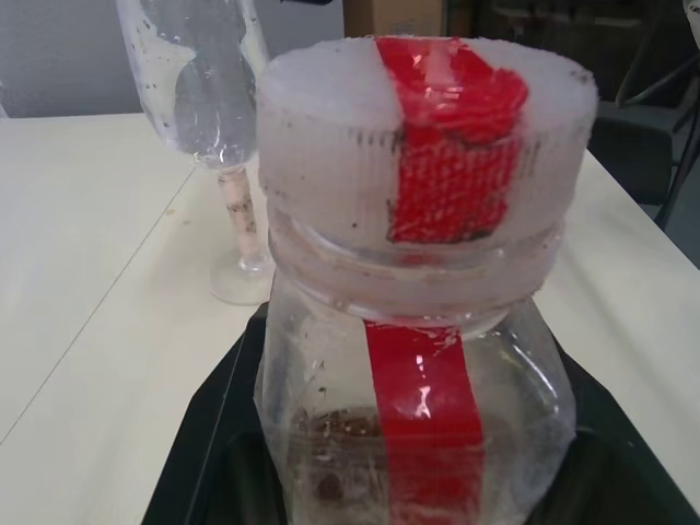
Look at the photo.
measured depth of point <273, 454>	6cm
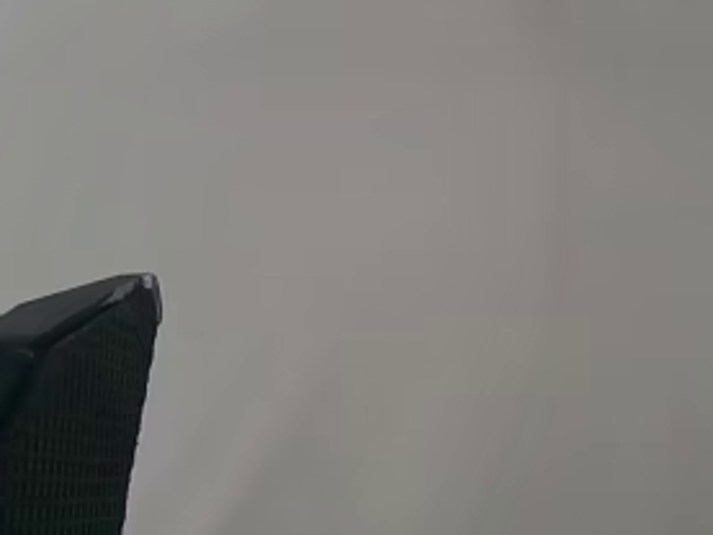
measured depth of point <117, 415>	9cm
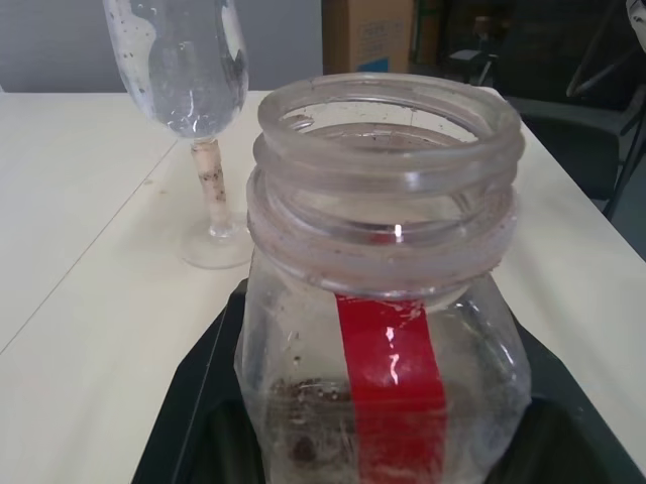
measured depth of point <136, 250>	30cm
